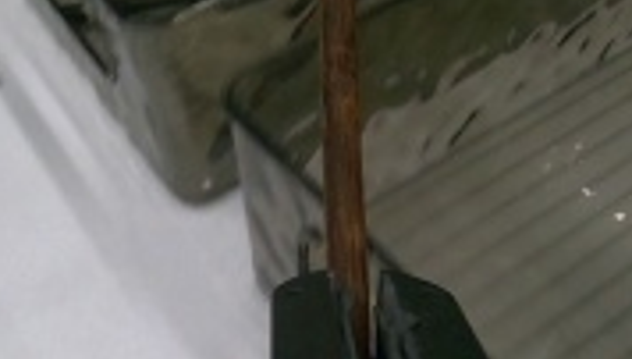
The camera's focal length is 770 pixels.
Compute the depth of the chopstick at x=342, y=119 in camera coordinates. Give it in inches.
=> 3.9 inches
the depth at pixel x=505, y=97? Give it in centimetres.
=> 27.5 centimetres
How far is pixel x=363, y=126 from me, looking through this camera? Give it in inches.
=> 9.2 inches
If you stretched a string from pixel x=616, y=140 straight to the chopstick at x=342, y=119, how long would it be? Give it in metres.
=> 0.202 metres
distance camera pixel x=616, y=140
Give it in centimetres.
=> 27.5 centimetres
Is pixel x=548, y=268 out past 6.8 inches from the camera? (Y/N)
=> Y
